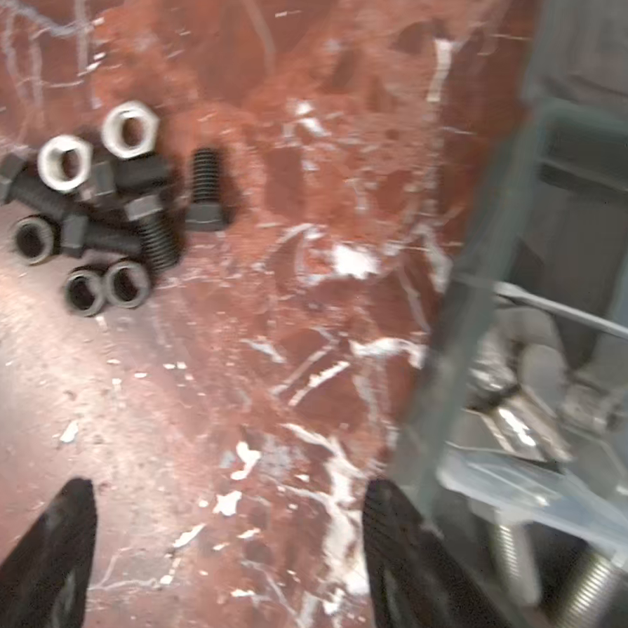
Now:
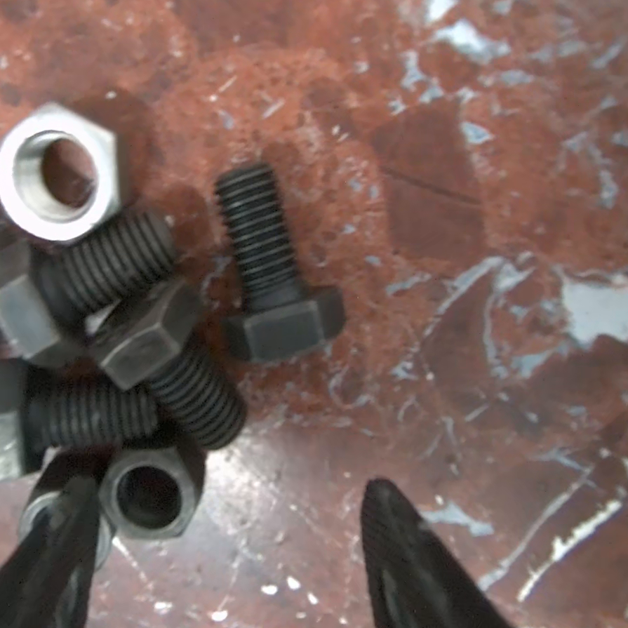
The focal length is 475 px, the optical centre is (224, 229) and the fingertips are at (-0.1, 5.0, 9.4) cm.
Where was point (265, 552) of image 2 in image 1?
[172, 344]
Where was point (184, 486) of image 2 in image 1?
[143, 282]
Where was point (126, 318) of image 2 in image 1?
[141, 194]
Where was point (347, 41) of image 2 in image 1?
[264, 112]
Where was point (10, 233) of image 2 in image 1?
[102, 149]
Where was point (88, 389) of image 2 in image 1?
[112, 228]
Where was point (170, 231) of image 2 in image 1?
[169, 171]
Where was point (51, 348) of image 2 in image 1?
[107, 195]
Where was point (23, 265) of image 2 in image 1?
[107, 160]
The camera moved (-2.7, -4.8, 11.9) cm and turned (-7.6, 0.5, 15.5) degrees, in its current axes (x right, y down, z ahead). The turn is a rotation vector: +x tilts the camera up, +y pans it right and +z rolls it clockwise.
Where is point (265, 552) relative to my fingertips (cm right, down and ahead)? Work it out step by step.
Same point in image 1: (172, 344)
Lens distortion: small
With the camera's turn undone = (172, 344) rotated by (7.6, -0.5, -15.5) degrees = (193, 290)
Disparity in y = 290 - 552 = -262 px
Pixels from centre = 290 - 229 = 61 px
Depth = (focal length * move down - pixels from centre * move ahead) / disparity = (475 * (-4.8) - 61 * 11.9) / (-262) = (-2280 - 725.9) / (-262) = -3005.9 / (-262) = 11.5 cm
Right of the camera: about 1.0 cm
Down from the camera: about 7.3 cm
From the fingertips = (right, down, depth) - fingertips = (1.0, 7.3, 11.5) - (-0.1, 5.0, 9.4) = (1.1, 2.3, 2.1) cm
Between the fingers? no
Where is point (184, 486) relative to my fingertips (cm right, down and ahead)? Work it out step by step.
Same point in image 1: (143, 282)
Lens distortion: small
With the camera's turn undone = (143, 282) rotated by (7.6, -0.5, -15.5) degrees = (148, 240)
Disparity in y = 240 - 486 = -246 px
Pixels from centre = 240 - 229 = 11 px
Depth = (focal length * move down - pixels from centre * move ahead) / disparity = (475 * (-4.8) - 11 * 11.9) / (-246) = (-2280 - 130.9) / (-246) = -2410.9 / (-246) = 9.8 cm
Right of the camera: about -0.8 cm
Down from the camera: about 5.0 cm
From the fingertips = (right, down, depth) - fingertips = (-0.8, 5.0, 9.8) - (-0.1, 5.0, 9.4) = (-0.7, 0.0, 0.4) cm
Between the fingers? yes
